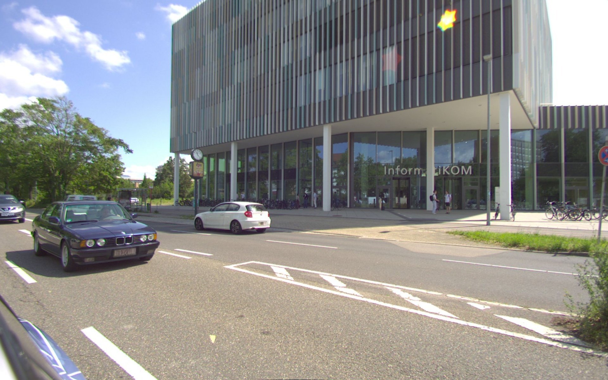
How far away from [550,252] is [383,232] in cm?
627

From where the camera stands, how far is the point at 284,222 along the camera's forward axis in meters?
13.8

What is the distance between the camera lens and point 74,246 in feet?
20.9

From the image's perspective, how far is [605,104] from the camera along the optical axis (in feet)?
97.9

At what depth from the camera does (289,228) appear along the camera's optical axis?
16.9m

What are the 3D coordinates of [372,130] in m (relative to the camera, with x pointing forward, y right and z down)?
(31.75, 7.37, -5.72)

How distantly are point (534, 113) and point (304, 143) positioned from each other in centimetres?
2305

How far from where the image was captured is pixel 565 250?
933 cm

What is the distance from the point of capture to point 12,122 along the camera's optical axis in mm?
44882

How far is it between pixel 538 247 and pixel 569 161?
27915 mm

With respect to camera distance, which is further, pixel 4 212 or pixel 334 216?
pixel 334 216

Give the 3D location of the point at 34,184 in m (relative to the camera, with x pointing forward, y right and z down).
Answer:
(51.13, -42.88, -0.78)

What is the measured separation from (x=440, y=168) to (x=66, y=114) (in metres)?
53.8

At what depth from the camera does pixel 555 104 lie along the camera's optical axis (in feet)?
99.7

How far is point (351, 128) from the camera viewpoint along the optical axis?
3092 cm

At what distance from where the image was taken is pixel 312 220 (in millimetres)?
21520

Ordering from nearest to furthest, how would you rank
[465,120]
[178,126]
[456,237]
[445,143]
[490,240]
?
[490,240] → [456,237] → [465,120] → [445,143] → [178,126]

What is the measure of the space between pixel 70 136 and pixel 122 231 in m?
55.0

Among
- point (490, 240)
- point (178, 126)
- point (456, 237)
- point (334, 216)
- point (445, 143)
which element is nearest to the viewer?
point (490, 240)

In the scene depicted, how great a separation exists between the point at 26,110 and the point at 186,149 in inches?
809

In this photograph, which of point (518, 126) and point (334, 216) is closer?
point (334, 216)

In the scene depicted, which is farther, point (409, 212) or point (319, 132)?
point (319, 132)

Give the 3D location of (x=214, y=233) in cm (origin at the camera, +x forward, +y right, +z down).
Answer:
(1461, -391, 199)
